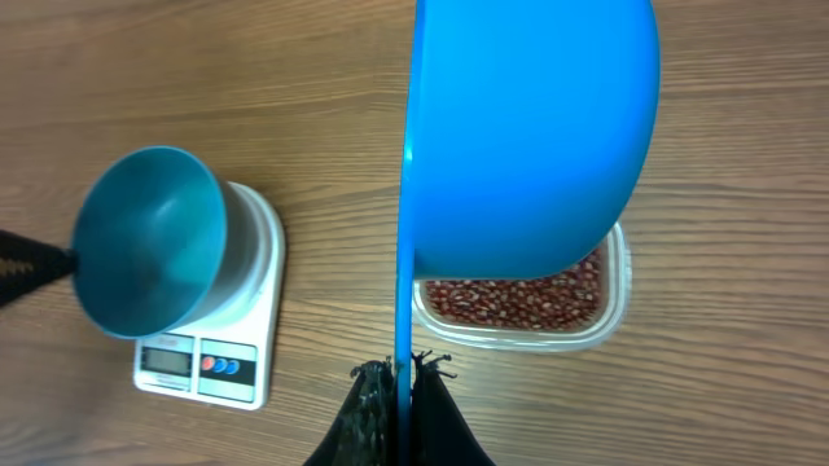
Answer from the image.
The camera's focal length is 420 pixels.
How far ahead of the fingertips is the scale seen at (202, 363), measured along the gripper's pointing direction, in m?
0.250
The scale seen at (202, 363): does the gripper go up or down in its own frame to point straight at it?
down
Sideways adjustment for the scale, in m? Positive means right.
-0.209
